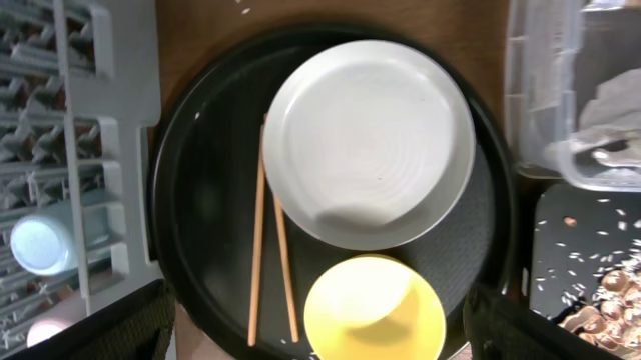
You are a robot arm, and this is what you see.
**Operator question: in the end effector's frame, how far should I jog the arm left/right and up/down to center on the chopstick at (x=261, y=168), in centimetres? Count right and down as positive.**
[-5.9, +5.8]

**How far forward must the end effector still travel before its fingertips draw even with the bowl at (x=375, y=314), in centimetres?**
16.8

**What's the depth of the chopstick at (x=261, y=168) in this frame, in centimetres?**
33.4

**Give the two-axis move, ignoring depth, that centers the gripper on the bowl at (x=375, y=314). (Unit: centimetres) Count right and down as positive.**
[+5.6, +18.8]

